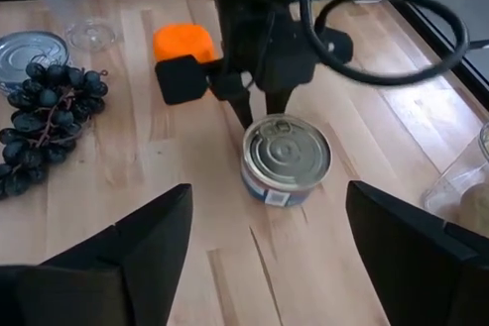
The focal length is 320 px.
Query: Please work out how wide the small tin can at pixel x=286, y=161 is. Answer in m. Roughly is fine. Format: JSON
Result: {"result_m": 0.08}
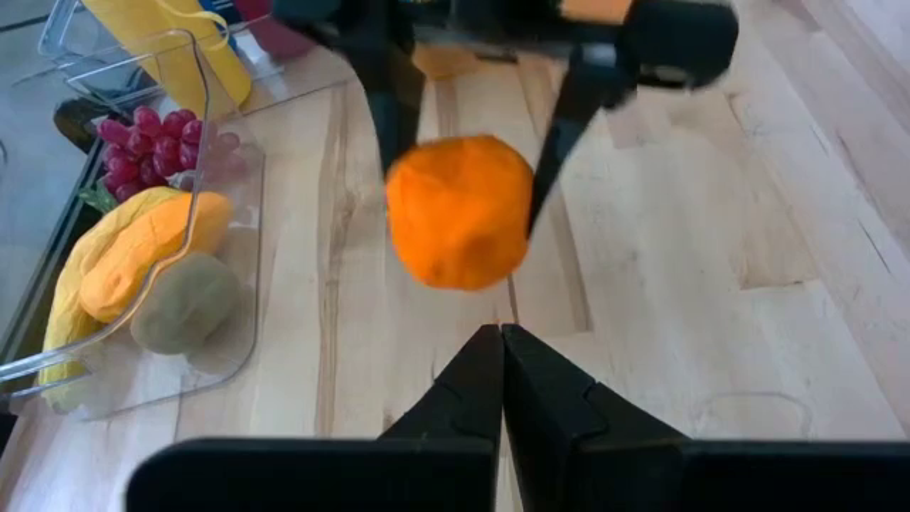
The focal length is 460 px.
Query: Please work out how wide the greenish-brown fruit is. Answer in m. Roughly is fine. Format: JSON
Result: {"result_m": 0.05}
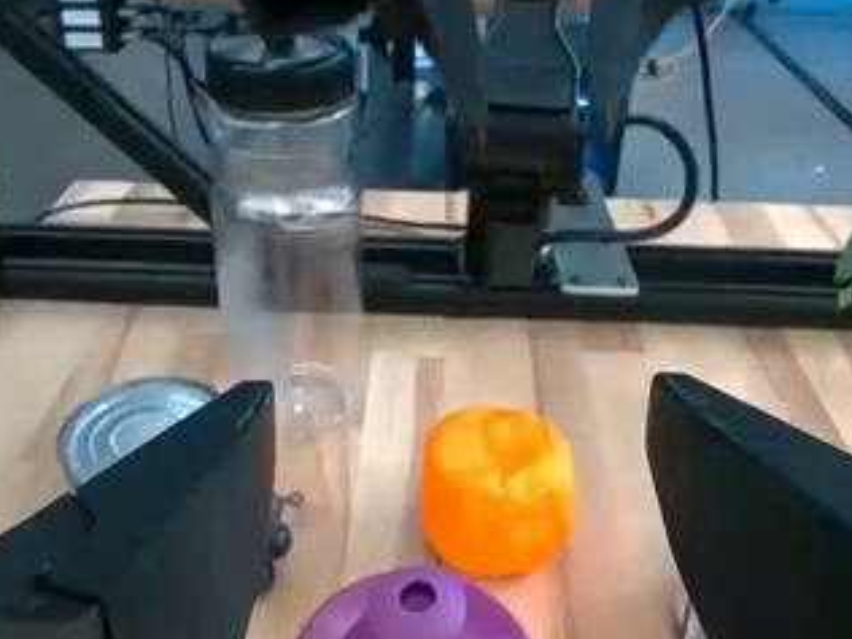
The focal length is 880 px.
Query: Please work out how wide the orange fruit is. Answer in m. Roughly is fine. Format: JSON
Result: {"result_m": 0.06}
